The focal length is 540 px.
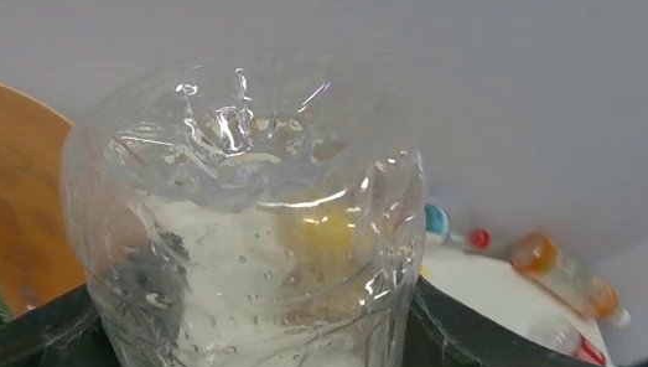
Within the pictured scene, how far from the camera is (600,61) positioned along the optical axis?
573 mm

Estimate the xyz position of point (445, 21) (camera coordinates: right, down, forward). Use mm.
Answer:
(111, -148, 503)

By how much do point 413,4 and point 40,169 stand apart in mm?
334

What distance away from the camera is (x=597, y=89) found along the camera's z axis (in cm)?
60.9

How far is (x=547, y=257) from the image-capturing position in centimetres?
84.4

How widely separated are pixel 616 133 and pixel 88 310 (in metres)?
0.71

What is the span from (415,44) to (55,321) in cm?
48.2

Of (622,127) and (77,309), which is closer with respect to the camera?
(77,309)

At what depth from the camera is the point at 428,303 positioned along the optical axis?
0.321ft

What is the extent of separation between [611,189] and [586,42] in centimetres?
31.5

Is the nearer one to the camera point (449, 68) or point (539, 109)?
point (449, 68)

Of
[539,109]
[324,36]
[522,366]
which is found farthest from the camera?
[539,109]

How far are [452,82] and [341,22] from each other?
0.15 metres

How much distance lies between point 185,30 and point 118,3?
0.06 metres

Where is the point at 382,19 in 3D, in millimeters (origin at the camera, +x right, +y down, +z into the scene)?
(52, -148, 492)

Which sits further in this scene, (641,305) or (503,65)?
(641,305)

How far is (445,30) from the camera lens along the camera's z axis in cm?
51.3

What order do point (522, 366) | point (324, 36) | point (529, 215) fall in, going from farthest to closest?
point (529, 215) > point (324, 36) > point (522, 366)

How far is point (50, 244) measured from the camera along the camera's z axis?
0.38m

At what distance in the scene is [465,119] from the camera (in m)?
0.63

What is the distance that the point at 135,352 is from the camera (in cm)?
10.2

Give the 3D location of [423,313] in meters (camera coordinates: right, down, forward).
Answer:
(0.017, 0.022, 0.093)

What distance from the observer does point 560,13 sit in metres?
0.51
